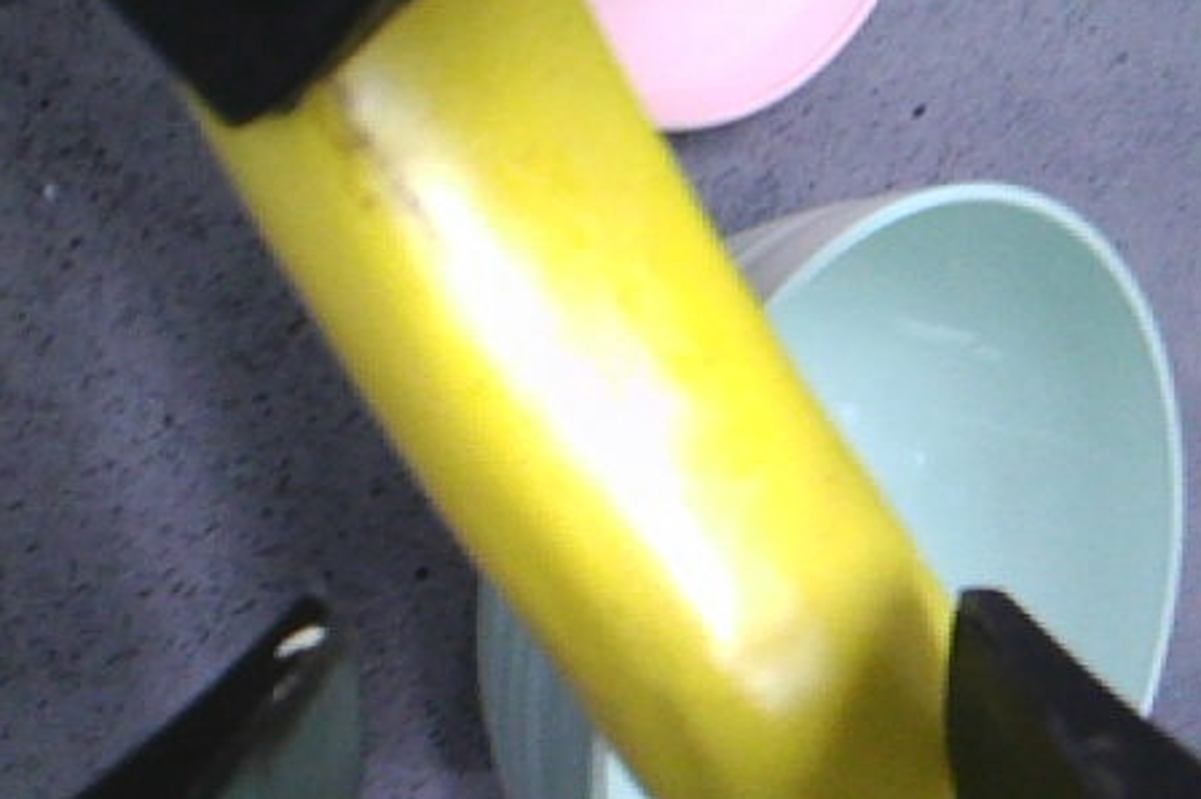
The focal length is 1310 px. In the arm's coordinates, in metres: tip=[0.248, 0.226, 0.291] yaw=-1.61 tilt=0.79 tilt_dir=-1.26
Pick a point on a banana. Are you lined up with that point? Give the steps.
Banana: pixel (502, 250)
Where the gripper would land if it went straight down: (585, 651)
Gap right in the picture: about -0.005 m
Gap up in the picture: about 0.039 m
Picture right, in the arm's axes = (cos(yaw), sin(yaw)) = (cos(-1.61), sin(-1.61)) = (-0.039, -0.999)
Picture up, in the arm's axes = (-sin(yaw), cos(yaw)) = (0.999, -0.039)
Move = gap right * picture right + gap up * picture up = -0.005 * (-0.039, -0.999) + 0.039 * (0.999, -0.039) = (0.039, 0.003) m
New position = tip + move = (0.248, 0.226) + (0.039, 0.003) = (0.287, 0.229) m
Distance to move = sqrt(0.039^2 + 0.003^2) = 0.039 m
Lined up (within 0.02 m)? 0.039 >= 0.02, so no
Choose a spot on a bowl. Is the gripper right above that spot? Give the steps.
Bowl: pixel (966, 328)
Where the gripper would land if it went straight down: (585, 651)
Gap right in the picture: about 0.216 m
Gap up in the picture: about 0.003 m
Picture right, in the arm's axes = (cos(yaw), sin(yaw)) = (cos(-1.61), sin(-1.61)) = (-0.039, -0.999)
Picture up, in the arm's axes = (-sin(yaw), cos(yaw)) = (0.999, -0.039)
Move = gap right * picture right + gap up * picture up = 0.216 * (-0.039, -0.999) + 0.003 * (0.999, -0.039) = (-0.005, -0.216) m
New position = tip + move = (0.248, 0.226) + (-0.005, -0.216) = (0.243, 0.010) m
Distance to move = sqrt((-0.005)^2 + (-0.216)^2) = 0.216 m
Lined up (within 0.02 m)? 0.216 >= 0.02, so no
